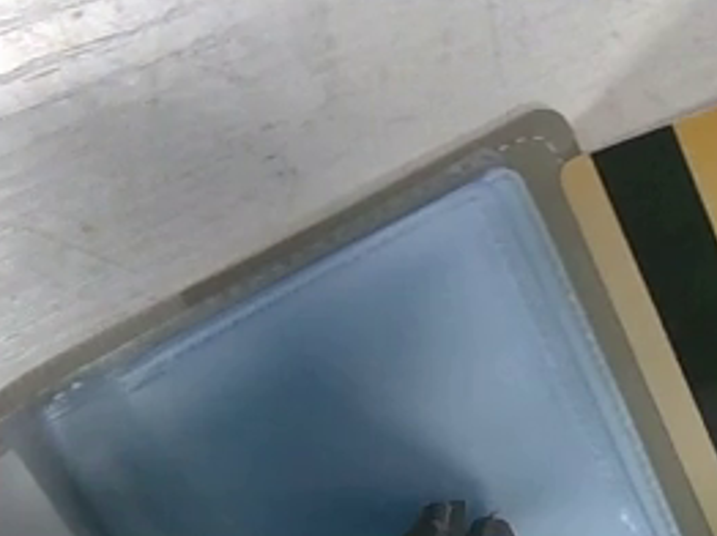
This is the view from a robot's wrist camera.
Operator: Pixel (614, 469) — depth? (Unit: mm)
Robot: Estimated at 152 millimetres.
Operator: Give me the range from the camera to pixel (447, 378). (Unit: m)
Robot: About 0.147 metres from the camera.
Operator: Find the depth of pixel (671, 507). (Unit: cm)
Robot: 15.6 centimetres from the camera.
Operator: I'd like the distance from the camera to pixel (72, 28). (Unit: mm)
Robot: It's roughly 139 millimetres from the lens.
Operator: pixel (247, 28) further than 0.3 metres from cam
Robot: no
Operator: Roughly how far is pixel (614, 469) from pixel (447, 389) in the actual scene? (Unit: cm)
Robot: About 2.8 centimetres, straight-line.
